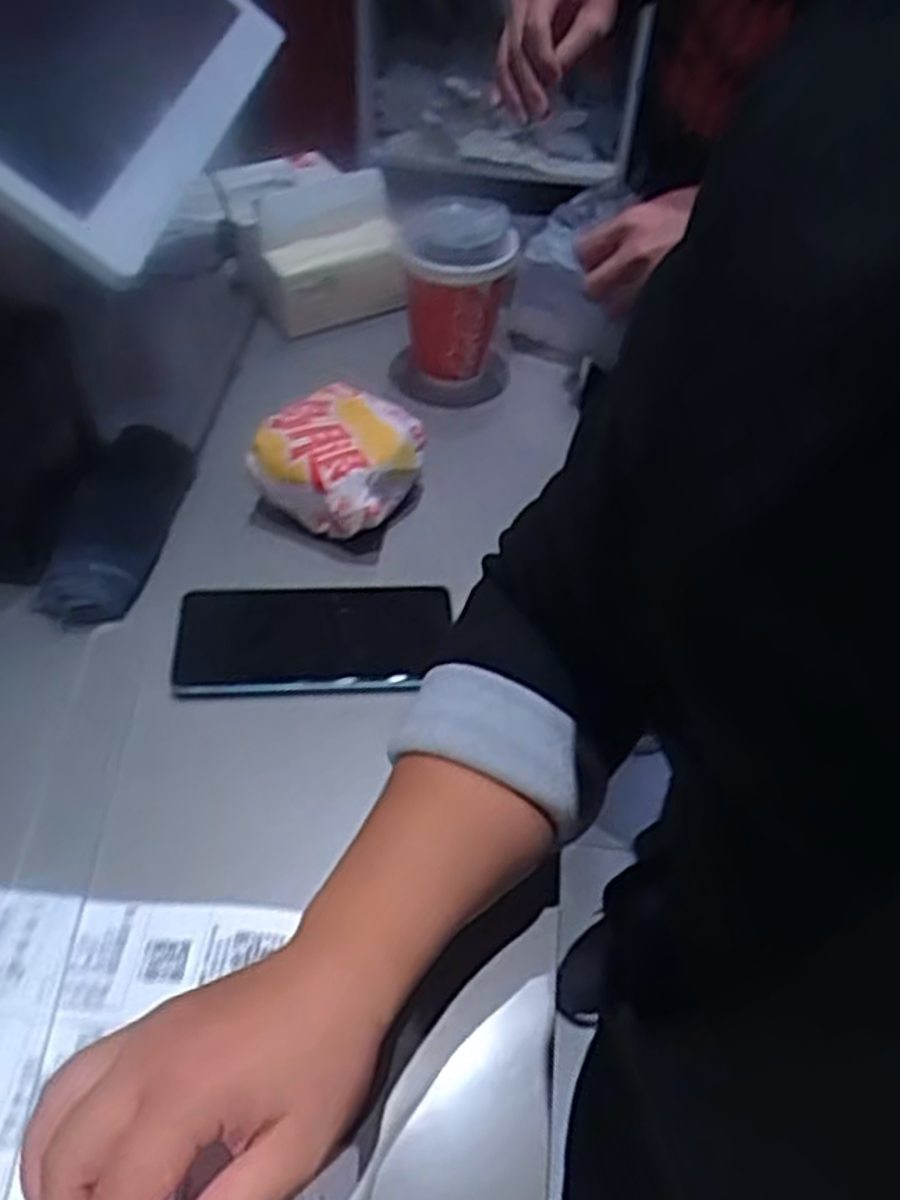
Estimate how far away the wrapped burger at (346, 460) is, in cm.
62.5
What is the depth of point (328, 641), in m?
0.550
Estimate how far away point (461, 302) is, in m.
0.675
